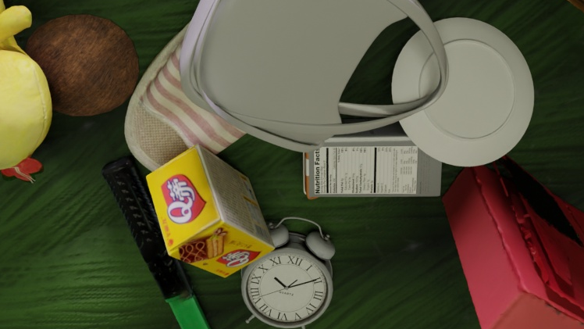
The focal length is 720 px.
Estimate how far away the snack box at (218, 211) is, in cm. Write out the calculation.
Edges: (180, 153), (229, 276)
Real span: about 12.1 cm
Span in pixels = sqrt((229 - 180)^2 + (276 - 153)^2) = 132 px
Distance from the camera = focal length * real span / span in pixels = 720 * 12.1 / 132 = 66.0 cm
